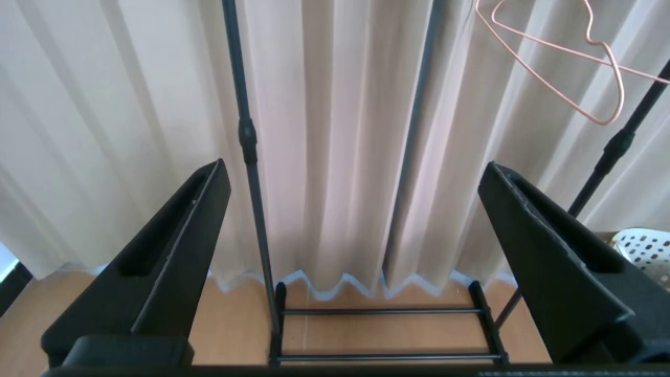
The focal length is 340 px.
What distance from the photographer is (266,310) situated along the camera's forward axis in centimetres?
128.8

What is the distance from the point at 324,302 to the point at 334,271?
13.4cm

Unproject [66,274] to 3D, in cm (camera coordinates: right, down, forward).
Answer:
(-111.3, 36.3, 141.5)

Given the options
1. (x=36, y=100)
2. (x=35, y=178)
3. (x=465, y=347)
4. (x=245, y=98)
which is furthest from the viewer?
(x=465, y=347)

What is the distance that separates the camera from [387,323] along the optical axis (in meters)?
1.251

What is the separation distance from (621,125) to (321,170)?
0.799m

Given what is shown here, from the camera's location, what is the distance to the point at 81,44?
0.748 m

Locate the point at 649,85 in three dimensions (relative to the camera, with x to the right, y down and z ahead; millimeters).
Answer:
(758, -246, 822)

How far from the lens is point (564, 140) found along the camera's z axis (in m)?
0.910

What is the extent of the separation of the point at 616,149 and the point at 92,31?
1118 mm

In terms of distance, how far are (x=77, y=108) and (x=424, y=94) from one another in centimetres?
86.1

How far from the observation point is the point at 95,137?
920 millimetres

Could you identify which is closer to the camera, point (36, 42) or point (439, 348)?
point (36, 42)

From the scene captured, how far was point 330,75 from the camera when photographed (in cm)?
76.9

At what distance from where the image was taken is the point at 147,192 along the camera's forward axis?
1061mm

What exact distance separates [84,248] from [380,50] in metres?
1.270

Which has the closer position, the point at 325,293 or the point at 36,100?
the point at 36,100

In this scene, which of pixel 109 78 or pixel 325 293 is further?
pixel 325 293

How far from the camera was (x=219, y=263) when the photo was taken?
4.229ft

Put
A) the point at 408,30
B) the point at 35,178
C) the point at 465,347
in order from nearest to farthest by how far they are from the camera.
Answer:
the point at 408,30, the point at 35,178, the point at 465,347

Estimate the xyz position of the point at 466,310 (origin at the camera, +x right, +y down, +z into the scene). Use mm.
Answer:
(497, 459, 1279)

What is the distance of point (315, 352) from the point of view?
116.8cm

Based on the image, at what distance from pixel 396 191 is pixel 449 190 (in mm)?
176
